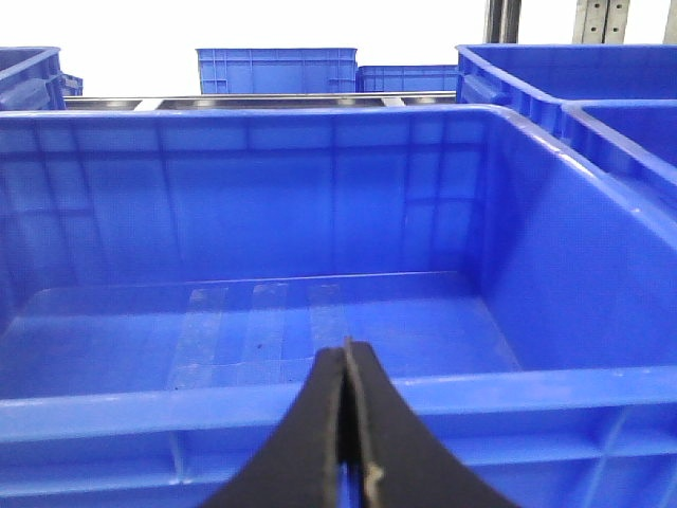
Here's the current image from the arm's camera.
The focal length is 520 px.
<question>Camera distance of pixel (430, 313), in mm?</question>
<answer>Maybe 424 mm.</answer>
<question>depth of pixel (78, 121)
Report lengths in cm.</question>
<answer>The depth is 38.7 cm.</answer>
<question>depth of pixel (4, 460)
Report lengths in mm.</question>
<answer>Somewhere near 151 mm.</answer>
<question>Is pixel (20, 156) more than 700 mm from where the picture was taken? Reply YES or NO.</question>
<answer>NO</answer>
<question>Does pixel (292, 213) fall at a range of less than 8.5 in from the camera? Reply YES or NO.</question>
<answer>NO</answer>
